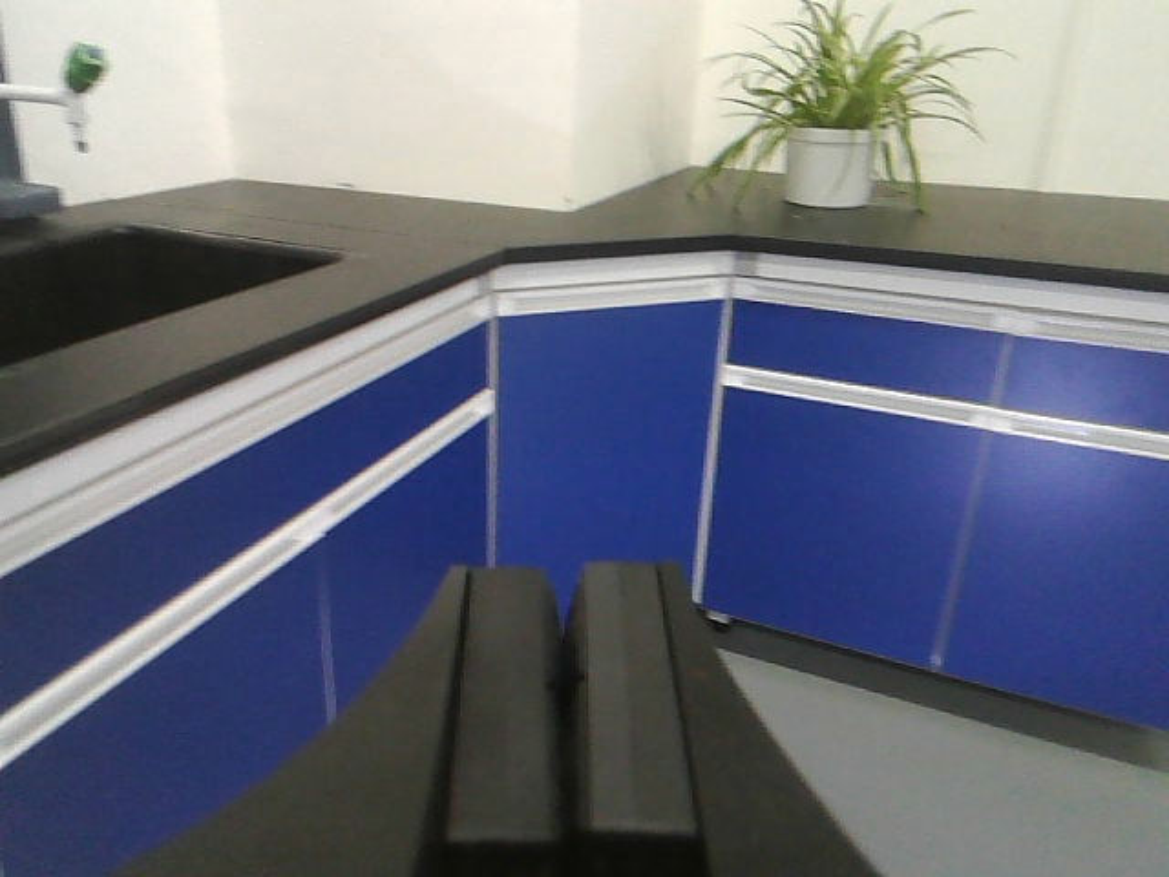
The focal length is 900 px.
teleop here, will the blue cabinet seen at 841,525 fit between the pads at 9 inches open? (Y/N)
N.

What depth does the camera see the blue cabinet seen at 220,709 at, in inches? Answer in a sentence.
I'd say 31.0 inches.

